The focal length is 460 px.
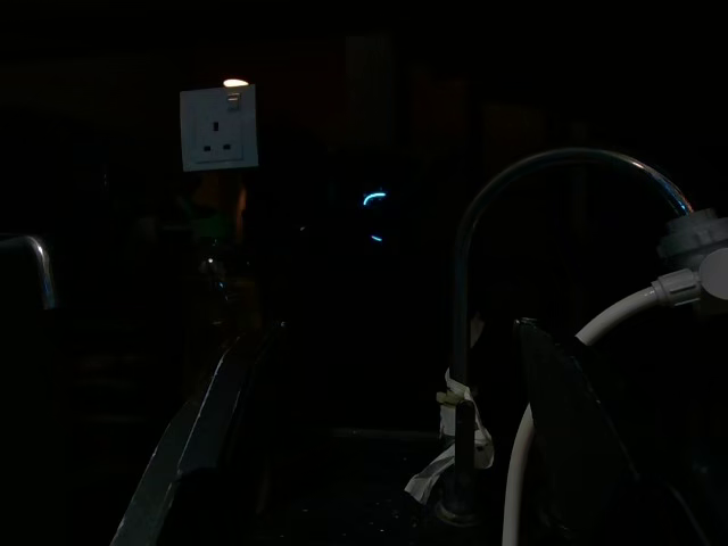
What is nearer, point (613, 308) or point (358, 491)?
point (613, 308)

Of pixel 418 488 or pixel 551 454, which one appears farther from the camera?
pixel 418 488

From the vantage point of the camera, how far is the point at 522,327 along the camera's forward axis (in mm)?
104

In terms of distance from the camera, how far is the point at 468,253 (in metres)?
0.364

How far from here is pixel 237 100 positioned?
0.456m

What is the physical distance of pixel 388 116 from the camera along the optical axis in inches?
17.23

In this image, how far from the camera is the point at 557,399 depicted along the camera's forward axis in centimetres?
8.5

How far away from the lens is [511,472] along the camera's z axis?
315 millimetres

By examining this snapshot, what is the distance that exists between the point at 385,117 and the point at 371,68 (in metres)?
0.049

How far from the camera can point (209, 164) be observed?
461 millimetres

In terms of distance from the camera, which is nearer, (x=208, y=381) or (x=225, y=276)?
(x=208, y=381)

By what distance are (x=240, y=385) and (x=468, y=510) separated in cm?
36.1

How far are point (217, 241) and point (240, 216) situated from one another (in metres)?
0.067

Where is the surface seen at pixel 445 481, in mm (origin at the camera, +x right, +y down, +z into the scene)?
(61, 166, 350)

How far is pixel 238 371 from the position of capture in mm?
79

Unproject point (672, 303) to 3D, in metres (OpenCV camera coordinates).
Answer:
(0.174, 0.022, 0.258)

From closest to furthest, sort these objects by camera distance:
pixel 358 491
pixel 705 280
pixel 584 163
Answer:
pixel 705 280 < pixel 584 163 < pixel 358 491

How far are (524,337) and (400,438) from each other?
1.201 ft

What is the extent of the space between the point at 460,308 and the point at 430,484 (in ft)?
0.440

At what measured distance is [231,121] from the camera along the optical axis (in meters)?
0.457

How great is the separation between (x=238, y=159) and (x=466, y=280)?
0.834ft

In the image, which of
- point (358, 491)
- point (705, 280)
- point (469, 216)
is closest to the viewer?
point (705, 280)

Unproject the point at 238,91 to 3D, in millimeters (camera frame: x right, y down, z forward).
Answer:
(-126, -171, 455)
